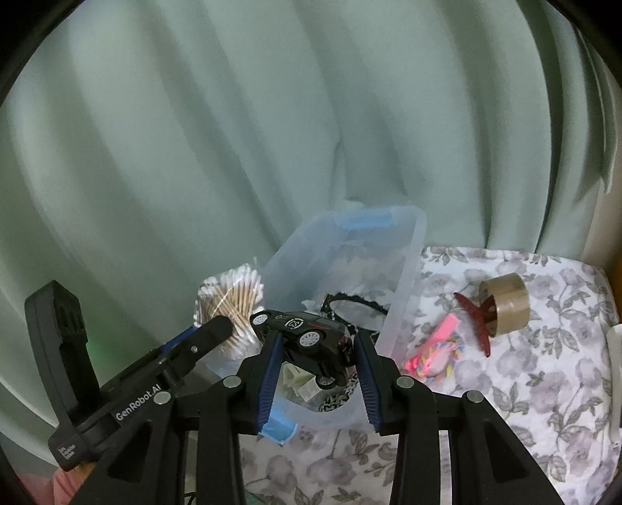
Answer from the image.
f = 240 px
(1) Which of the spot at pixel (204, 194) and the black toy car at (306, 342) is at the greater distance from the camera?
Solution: the spot at pixel (204, 194)
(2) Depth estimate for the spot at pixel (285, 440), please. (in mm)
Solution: around 173 mm
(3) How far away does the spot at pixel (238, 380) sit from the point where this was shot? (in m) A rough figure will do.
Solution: around 0.08 m
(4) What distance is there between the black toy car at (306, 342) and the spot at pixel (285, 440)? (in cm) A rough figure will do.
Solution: around 13 cm
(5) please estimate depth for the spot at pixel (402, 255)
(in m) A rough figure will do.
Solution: around 0.48 m
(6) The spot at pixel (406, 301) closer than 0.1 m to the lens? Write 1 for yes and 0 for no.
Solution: 0
